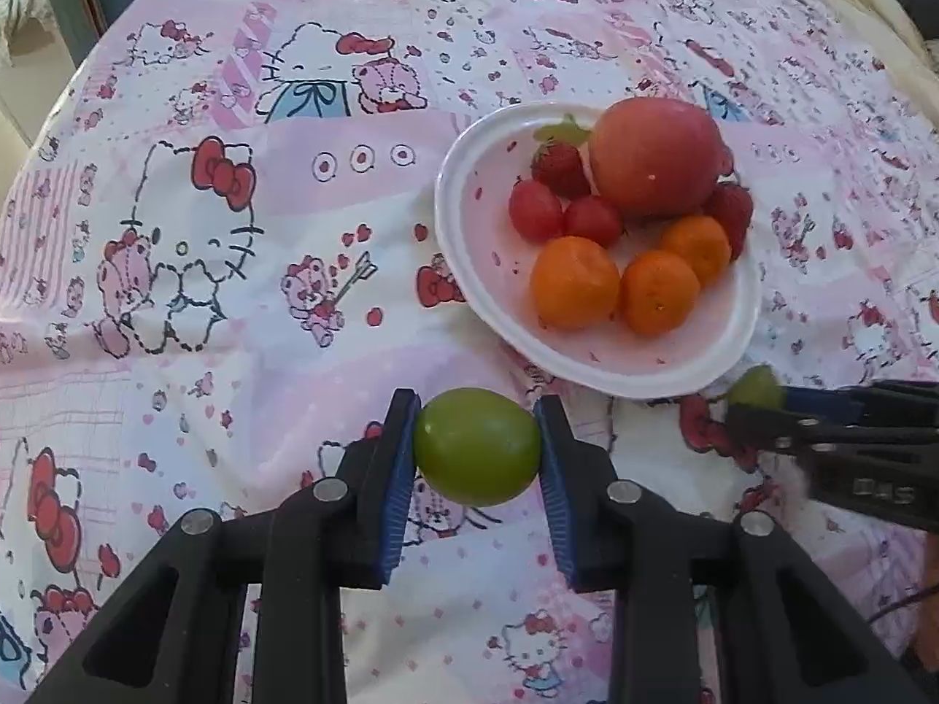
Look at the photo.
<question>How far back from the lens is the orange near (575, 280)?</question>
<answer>Its depth is about 20.2 centimeters.</answer>
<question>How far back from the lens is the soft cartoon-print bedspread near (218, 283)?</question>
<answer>Its depth is about 20.0 centimeters.</answer>
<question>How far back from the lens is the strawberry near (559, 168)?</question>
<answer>Its depth is about 24.8 centimeters.</answer>
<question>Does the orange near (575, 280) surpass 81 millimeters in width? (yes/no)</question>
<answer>No.</answer>
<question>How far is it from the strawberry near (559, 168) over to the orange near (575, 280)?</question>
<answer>approx 8.0 centimeters</answer>
